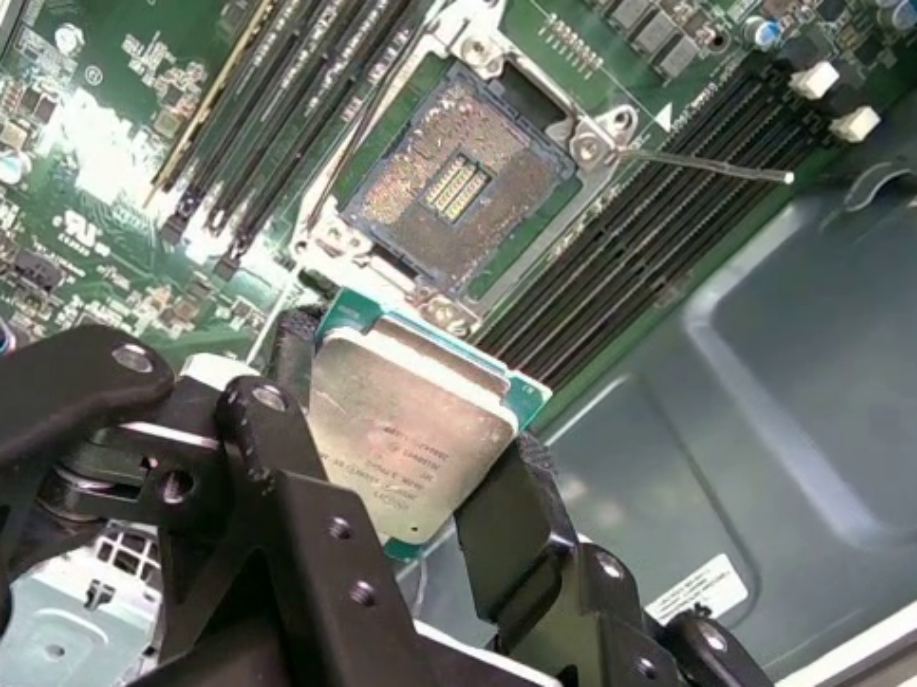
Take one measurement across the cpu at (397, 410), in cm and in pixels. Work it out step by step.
True size ≈ 4.4 cm
Edge pixels: (313, 338), (479, 480)
Apparent size = √((479 - 313)² + (480 - 338)²) = 218 px
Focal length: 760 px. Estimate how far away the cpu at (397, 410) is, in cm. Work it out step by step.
Depth = focal length · true size / apparent size = 760 · 4.4 / 218 = 15.3 cm
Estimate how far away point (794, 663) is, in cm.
16.2
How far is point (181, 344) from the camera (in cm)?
28.1
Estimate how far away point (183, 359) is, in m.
0.284
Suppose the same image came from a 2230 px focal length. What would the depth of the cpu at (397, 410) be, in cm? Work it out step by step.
Depth = focal length · true size / apparent size = 2230 · 4.4 / 218 = 45.0 cm
